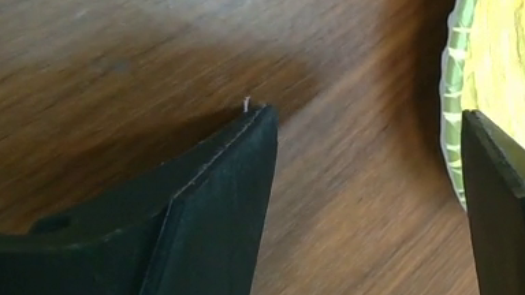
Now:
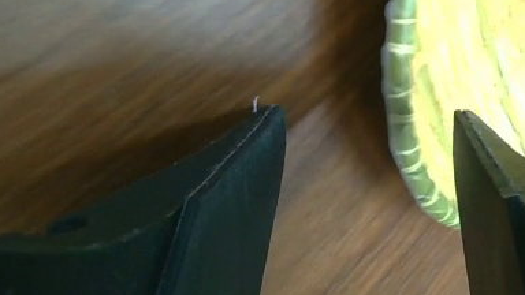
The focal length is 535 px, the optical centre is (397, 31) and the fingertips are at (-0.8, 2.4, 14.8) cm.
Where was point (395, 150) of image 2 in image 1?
[445, 145]
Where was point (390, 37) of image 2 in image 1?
[450, 43]
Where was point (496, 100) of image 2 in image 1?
out of view
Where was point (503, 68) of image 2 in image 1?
out of view
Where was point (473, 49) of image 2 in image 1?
[510, 64]
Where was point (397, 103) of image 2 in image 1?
[450, 102]
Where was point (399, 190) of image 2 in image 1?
[438, 186]
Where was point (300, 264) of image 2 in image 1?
[348, 245]
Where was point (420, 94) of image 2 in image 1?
[467, 97]
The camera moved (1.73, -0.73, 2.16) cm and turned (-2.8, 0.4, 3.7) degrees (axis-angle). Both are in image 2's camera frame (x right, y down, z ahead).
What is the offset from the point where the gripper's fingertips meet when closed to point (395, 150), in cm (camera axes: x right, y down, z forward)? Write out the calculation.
In image 1: (445, 145)
Lens distortion: small
Corrected for the turn = (445, 145) rotated by (2.8, -0.4, -3.7) degrees = (447, 115)
Disparity in x = 447 - 395 = 52 px
Pixels from centre = 447 - 397 = 50 px
Depth = (focal length * move right - pixels from centre * move ahead) / disparity = (535 * 1.73 - 50 * 2.16) / 52 = (925.55 - 108) / 52 = 817.55 / 52 = 15.7 cm
Right of the camera = (x - centre x) * depth / focal length = (395 - 397) * 15.7 / 535 = -0.1 cm
Down from the camera = (y - centre y) * depth / focal length = (150 - 31) * 15.7 / 535 = 3.5 cm
From the fingertips = (right, down, depth) - fingertips = (-0.1, 3.5, 15.7) - (-0.8, 2.4, 14.8) = (0.7, 1.1, 0.9) cm
Would closing now pinch that exact spot? maybe
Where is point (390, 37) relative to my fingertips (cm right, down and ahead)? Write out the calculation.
In image 1: (450, 43)
Lens distortion: small
Corrected for the turn = (450, 43) rotated by (2.8, -0.4, -3.7) degrees = (446, 14)
Disparity in x = 446 - 390 = 56 px
Pixels from centre = 446 - 397 = 49 px
Depth = (focal length * move right - pixels from centre * move ahead) / disparity = (535 * 1.73 - 49 * 2.16) / 56 = (925.55 - 105.84) / 56 = 819.71 / 56 = 14.6 cm
Right of the camera = (x - centre x) * depth / focal length = (390 - 397) * 14.6 / 535 = -0.2 cm
Down from the camera = (y - centre y) * depth / focal length = (37 - 31) * 14.6 / 535 = 0.2 cm
From the fingertips = (right, down, depth) - fingertips = (-0.2, 0.2, 14.6) - (-0.8, 2.4, 14.8) = (0.6, -2.2, -0.2) cm
Would closing now pinch that exact spot? no
